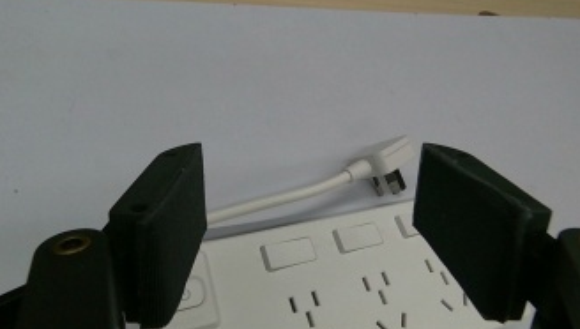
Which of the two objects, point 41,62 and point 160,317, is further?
point 41,62

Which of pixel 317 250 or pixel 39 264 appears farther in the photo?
pixel 317 250

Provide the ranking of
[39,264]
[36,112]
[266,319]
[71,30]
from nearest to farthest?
[39,264], [266,319], [36,112], [71,30]

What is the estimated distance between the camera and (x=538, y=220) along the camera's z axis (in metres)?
0.07

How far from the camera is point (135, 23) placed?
0.30m

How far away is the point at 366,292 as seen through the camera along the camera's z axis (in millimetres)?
208

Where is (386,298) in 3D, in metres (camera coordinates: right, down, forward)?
(0.053, 0.073, 0.209)

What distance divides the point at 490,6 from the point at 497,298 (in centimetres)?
52.2

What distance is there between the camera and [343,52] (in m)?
0.35

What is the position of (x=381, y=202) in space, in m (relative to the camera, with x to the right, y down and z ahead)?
(0.065, 0.027, 0.273)

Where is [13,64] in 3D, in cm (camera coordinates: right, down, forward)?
(-18.8, -6.8, 25.8)

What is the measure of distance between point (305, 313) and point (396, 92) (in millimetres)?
218

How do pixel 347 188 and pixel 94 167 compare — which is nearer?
pixel 94 167

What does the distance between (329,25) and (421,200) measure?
29.2 cm

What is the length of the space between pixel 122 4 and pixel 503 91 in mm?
357

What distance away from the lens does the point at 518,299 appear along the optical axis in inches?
3.03

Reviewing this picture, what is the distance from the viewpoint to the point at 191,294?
0.18m

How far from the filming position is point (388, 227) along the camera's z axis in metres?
0.23

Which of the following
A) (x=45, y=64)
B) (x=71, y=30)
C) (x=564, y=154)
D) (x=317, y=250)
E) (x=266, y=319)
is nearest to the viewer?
(x=266, y=319)

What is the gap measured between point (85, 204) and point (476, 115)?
1.057 feet

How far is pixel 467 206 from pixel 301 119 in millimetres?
215

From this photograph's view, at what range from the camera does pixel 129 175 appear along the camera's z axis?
0.776 ft

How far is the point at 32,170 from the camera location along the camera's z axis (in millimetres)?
223
